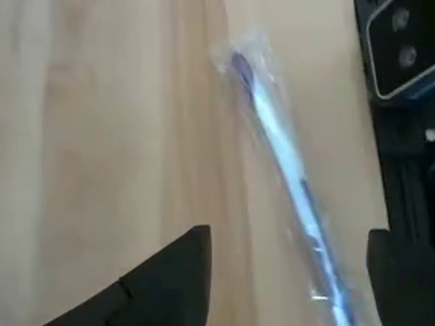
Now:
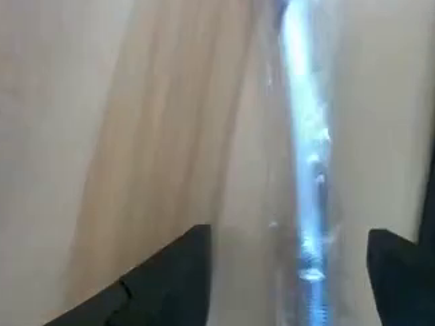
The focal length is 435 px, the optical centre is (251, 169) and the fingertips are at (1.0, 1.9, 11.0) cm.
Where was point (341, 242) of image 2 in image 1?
[333, 225]
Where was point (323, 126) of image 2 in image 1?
[296, 156]
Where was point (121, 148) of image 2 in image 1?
[177, 201]
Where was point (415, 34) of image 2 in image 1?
[342, 83]
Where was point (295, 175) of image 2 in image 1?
[289, 191]
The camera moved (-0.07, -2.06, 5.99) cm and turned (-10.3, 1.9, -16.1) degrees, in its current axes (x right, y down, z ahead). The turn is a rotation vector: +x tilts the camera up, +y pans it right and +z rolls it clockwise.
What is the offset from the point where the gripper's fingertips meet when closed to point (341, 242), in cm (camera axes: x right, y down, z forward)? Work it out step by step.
Same point in image 1: (333, 225)
Lens distortion: small
Without the rotation = (333, 225) rotated by (10.3, -1.9, 16.1) degrees = (310, 166)
Parallax in y = 166 − 242 = -76 px
Pixels from centre = 166 − 169 = -3 px
Depth = (focal length × move down − pixels from centre × move ahead) ÷ parallax = (435 × (-2.06) − (-3) × 5.99) ÷ (-76) = (-896.1 − (-17.97)) ÷ (-76) = -878.13 ÷ (-76) = 11.6 cm
Right of the camera = (x − centre x) × depth ÷ focal length = (341 − 251) × 11.6 ÷ 435 = 2.4 cm
Down from the camera = (y − centre y) × depth ÷ focal length = (242 − 169) × 11.6 ÷ 435 = 1.9 cm
Offset = (right, down, depth) − fingertips = (2.4, 1.9, 11.6) − (1.0, 1.9, 11.0) = (1.4, 0.0, 0.6) cm
Would closing now pinch that exact spot? maybe
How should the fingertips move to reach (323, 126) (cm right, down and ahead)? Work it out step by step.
Same point in image 1: (296, 156)
Lens distortion: small
Without the rotation = (296, 156) rotated by (10.3, -1.9, 16.1) degrees = (295, 89)
Parallax in y = 89 − 126 = -37 px
Pixels from centre = 89 − 169 = -80 px
Depth = (focal length × move down − pixels from centre × move ahead) ÷ parallax = (435 × (-2.06) − (-80) × 5.99) ÷ (-37) = (-896.1 − (-479.2)) ÷ (-37) = -416.9 ÷ (-37) = 11.3 cm
Right of the camera = (x − centre x) × depth ÷ focal length = (323 − 251) × 11.3 ÷ 435 = 1.9 cm
Down from the camera = (y − centre y) × depth ÷ focal length = (126 − 169) × 11.3 ÷ 435 = -1.1 cm
Offset = (right, down, depth) − fingertips = (1.9, -1.1, 11.3) − (1.0, 1.9, 11.0) = (0.9, -3.0, 0.3) cm
Would closing now pinch that exact spot? no
